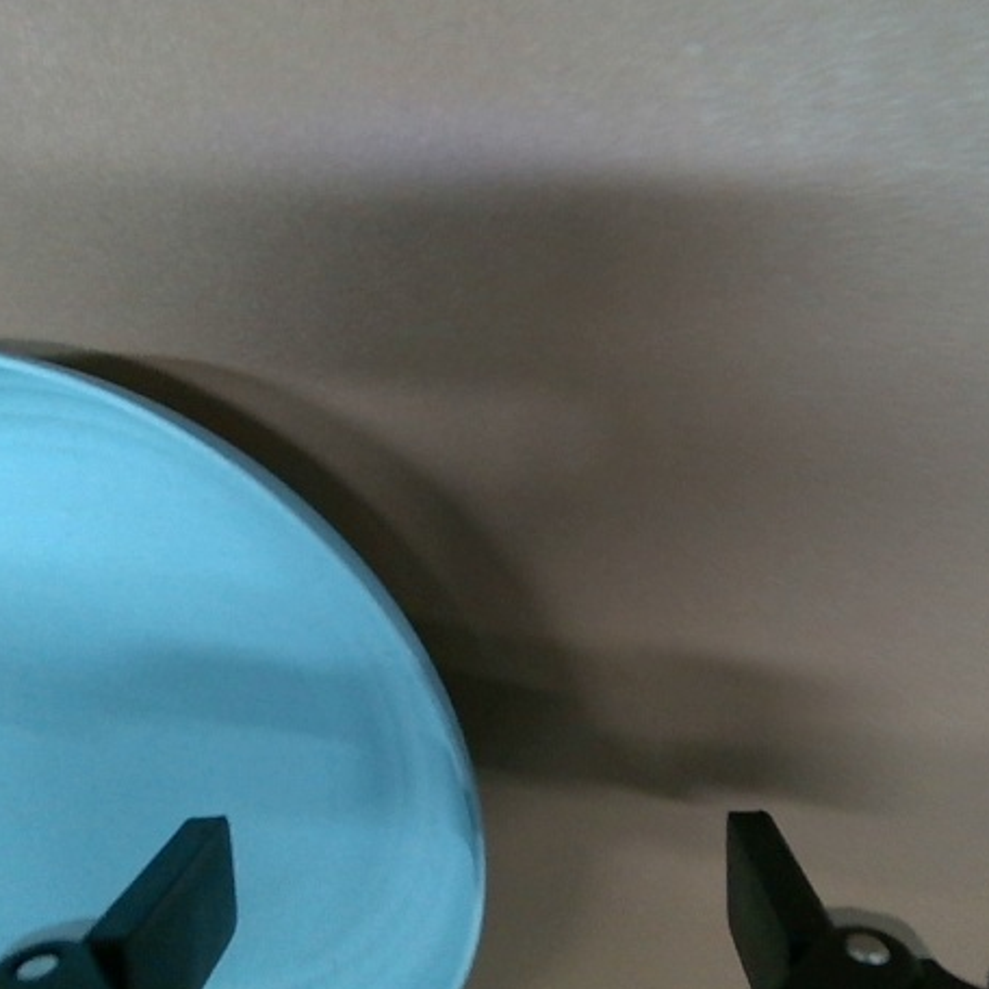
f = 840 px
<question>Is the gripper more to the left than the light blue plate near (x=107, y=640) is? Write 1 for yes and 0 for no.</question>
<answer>0</answer>
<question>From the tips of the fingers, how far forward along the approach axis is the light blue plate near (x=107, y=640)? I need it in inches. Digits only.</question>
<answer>1.4</answer>
